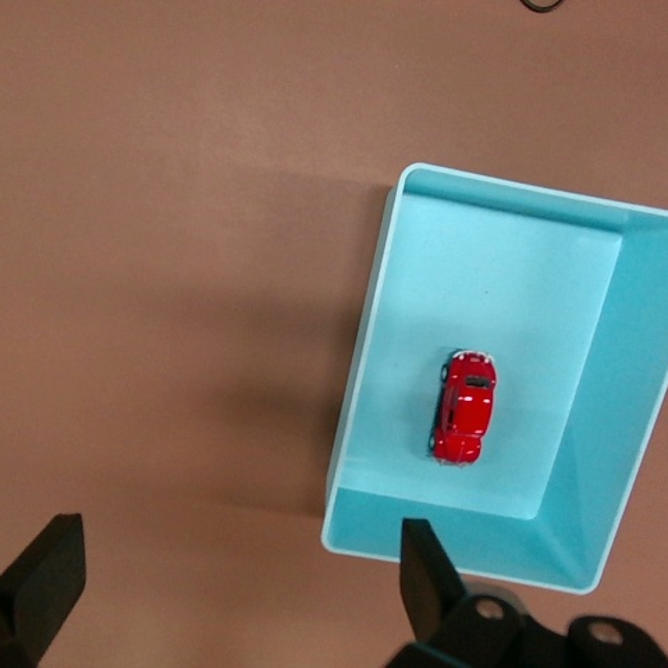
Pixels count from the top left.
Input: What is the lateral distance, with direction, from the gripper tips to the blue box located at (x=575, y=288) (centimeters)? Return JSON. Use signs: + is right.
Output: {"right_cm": 28.4}
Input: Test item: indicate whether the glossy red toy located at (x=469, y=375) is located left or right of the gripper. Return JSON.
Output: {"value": "right"}
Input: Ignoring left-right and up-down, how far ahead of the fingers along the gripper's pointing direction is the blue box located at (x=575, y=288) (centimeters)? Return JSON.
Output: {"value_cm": 33.8}
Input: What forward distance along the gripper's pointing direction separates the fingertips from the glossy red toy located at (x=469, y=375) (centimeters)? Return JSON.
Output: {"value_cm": 30.6}
